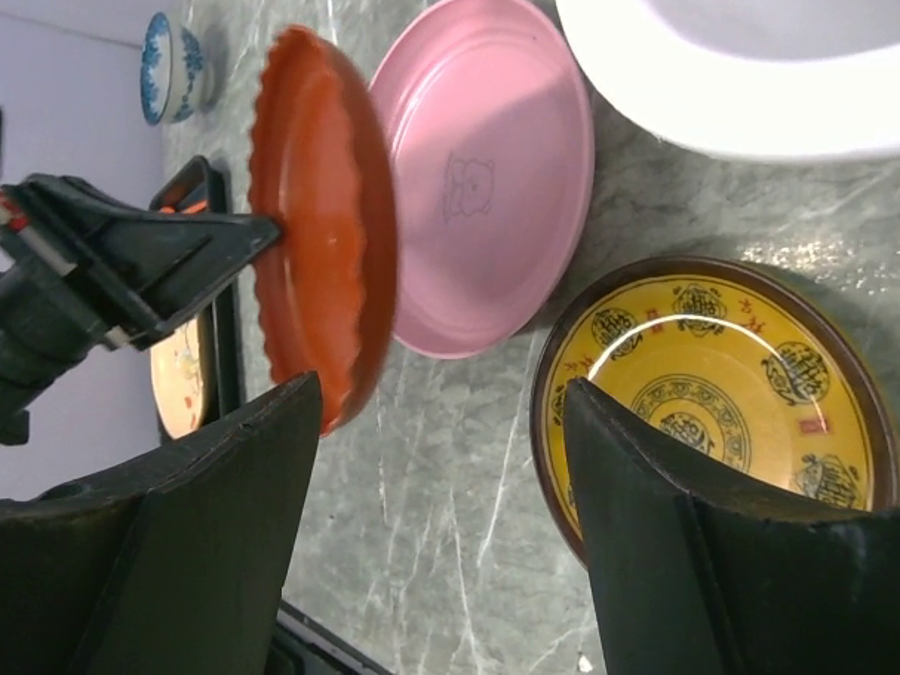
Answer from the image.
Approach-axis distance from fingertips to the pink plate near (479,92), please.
23.0 centimeters.
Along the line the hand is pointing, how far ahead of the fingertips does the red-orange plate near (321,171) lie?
14.5 centimeters.
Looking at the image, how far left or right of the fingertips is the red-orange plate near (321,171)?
Left by 6.1 centimeters.
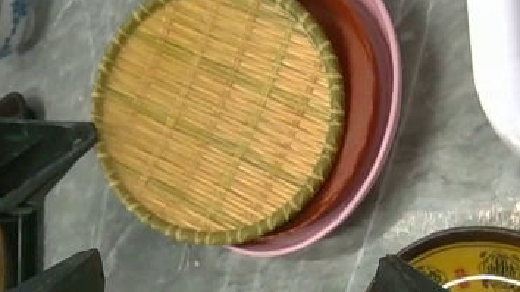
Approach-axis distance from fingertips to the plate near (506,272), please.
7.0 centimeters.
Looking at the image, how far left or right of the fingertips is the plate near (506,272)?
Right by 12.7 centimeters.
